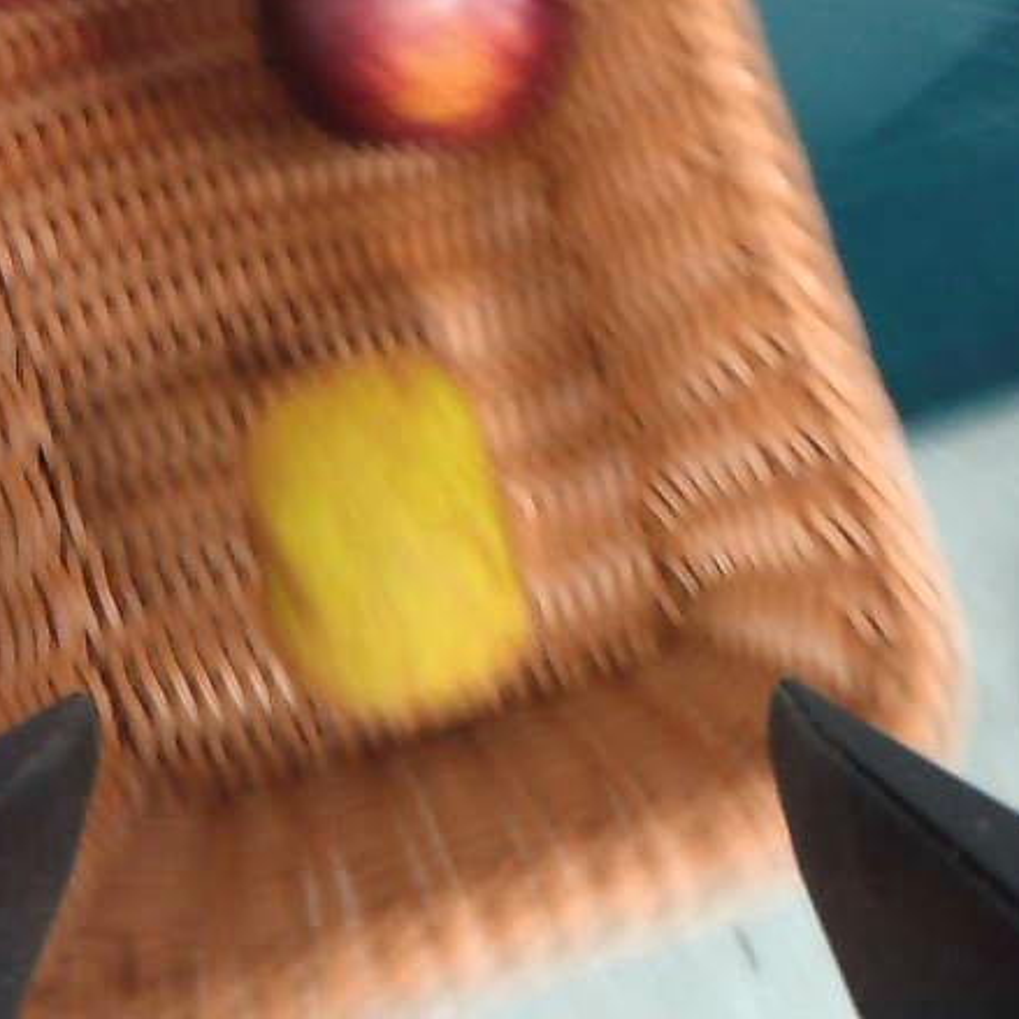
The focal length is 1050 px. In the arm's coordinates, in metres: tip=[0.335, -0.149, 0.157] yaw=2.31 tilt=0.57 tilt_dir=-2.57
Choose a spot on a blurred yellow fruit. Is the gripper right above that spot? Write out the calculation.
Blurred yellow fruit: pixel (386, 539)
Where the gripper would land: (403, 704)
Error right in the image ≈ -0.003 m
Error up in the image ≈ 0.029 m
Image right, in the arm's axes = (cos(yaw), sin(yaw)) = (cos(2.31), sin(2.31)) = (-0.674, 0.739)
Image up, in the arm's axes = (-sin(yaw), cos(yaw)) = (-0.739, -0.674)
Move = error right * image right + error up * image up = -0.003 * (-0.674, 0.739) + 0.029 * (-0.739, -0.674) = (-0.019, -0.022) m
New position = tip + move = (0.335, -0.149) + (-0.019, -0.022) = (0.316, -0.171) m
Distance to move = sqrt((-0.019)^2 + (-0.022)^2) = 0.029 m
Lined up (within 0.02 m)? 0.029 >= 0.02, so no
